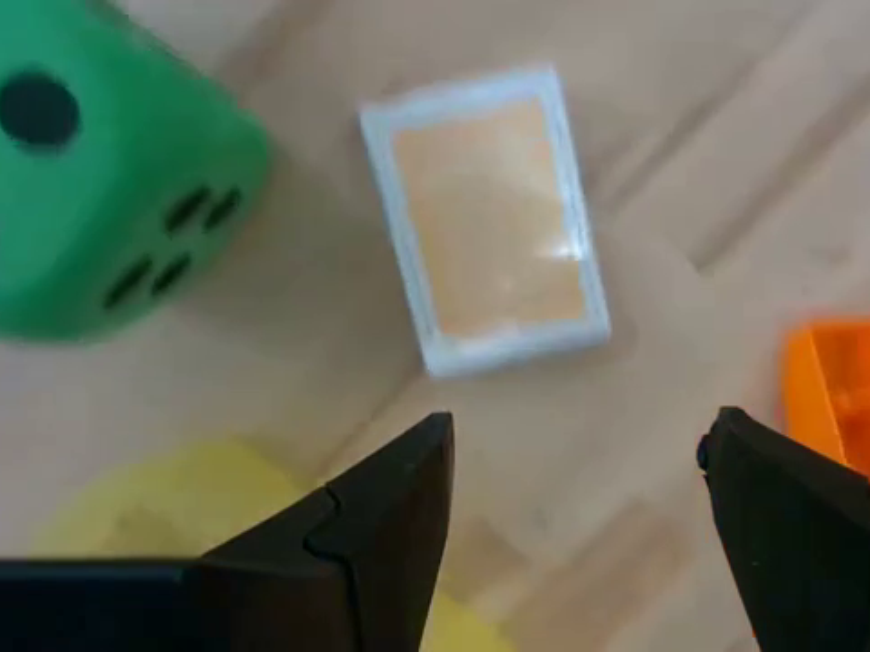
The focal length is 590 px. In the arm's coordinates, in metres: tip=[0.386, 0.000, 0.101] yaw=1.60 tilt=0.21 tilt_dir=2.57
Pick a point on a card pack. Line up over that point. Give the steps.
Card pack: at (484, 218)
Where the gripper would land: (522, 339)
Error right in the picture ~ -0.013 m
Error up in the picture ~ 0.040 m
Picture right, in the arm's axes = (cos(yaw), sin(yaw)) = (cos(1.60), sin(1.60)) = (-0.029, 1.000)
Picture up, in the arm's axes = (-sin(yaw), cos(yaw)) = (-1.000, -0.029)
Move = error right * picture right + error up * picture up = -0.013 * (-0.029, 1.000) + 0.040 * (-1.000, -0.029) = (-0.040, -0.014) m
New position = tip + move = (0.386, 0.000) + (-0.040, -0.014) = (0.346, -0.014) m
Length of the move = sqrt((-0.040)**2 + (-0.014)**2) = 0.042 m
Lined up already (within 0.02 m)? 0.042 >= 0.02, so no
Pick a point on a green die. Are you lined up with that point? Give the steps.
Green die: at (67, 172)
Where the gripper would land: (522, 339)
Error right in the picture ~ -0.105 m
Error up in the picture ~ 0.050 m
Picture right, in the arm's axes = (cos(yaw), sin(yaw)) = (cos(1.60), sin(1.60)) = (-0.029, 1.000)
Picture up, in the arm's axes = (-sin(yaw), cos(yaw)) = (-1.000, -0.029)
Move = error right * picture right + error up * picture up = -0.105 * (-0.029, 1.000) + 0.050 * (-1.000, -0.029) = (-0.047, -0.106) m
New position = tip + move = (0.386, 0.000) + (-0.047, -0.106) = (0.339, -0.106) m
Length of the move = sqrt((-0.047)**2 + (-0.106)**2) = 0.116 m
Lined up (within 0.02 m)? 0.116 >= 0.02, so no
